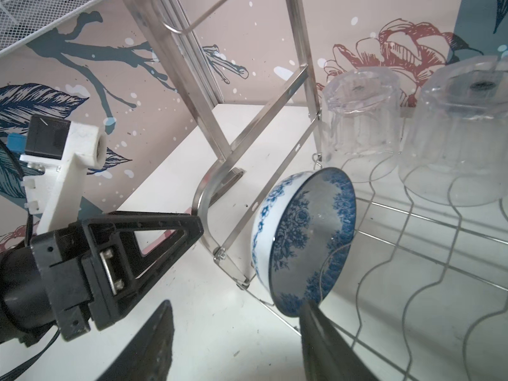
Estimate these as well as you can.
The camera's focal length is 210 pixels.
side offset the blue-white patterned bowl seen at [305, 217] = Right 69 mm
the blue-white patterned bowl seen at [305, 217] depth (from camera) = 210 mm
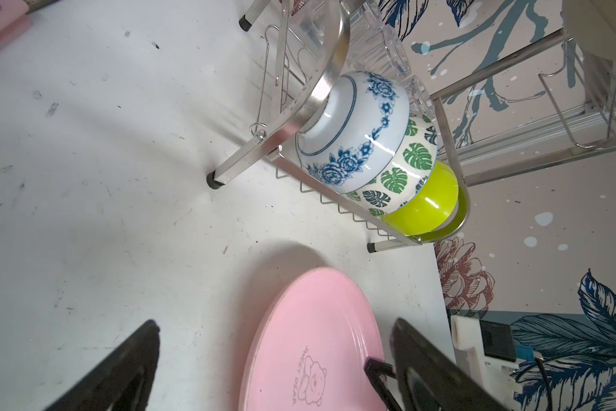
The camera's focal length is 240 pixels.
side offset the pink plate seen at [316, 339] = Right 46 mm
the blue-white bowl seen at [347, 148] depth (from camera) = 197 mm
